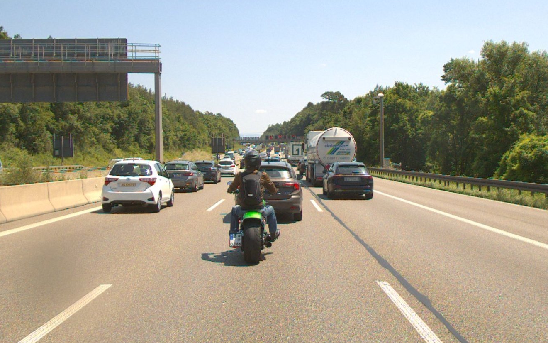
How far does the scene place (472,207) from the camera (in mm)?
22533

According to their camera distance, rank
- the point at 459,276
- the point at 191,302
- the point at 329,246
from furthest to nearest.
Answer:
the point at 329,246 > the point at 459,276 > the point at 191,302

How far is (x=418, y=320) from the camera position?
6644 millimetres

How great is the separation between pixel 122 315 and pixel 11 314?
46.4 inches

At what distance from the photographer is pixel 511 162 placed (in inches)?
1930

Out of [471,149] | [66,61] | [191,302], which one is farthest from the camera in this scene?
[471,149]

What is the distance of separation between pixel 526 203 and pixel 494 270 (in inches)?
632

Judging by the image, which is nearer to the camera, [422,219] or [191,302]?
[191,302]

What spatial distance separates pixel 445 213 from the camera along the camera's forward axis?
20.1 m

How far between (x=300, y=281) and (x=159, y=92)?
36.7 meters

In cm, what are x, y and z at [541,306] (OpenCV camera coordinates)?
(291, 140, 721)

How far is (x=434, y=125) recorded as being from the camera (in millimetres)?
72757

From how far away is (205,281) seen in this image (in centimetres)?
884

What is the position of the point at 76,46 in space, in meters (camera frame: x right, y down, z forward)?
(-13.16, -7.96, 44.99)

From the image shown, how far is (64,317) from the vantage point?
6.68m

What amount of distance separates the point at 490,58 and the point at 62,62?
41159 millimetres

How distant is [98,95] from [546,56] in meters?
40.7

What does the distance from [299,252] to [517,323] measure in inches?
210

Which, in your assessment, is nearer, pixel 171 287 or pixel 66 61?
pixel 171 287

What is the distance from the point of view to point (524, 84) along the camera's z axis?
61.2m

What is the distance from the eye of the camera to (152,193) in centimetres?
1933

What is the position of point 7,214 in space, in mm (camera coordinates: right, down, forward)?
(-6496, 998, 16611)

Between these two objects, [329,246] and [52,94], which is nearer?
[329,246]
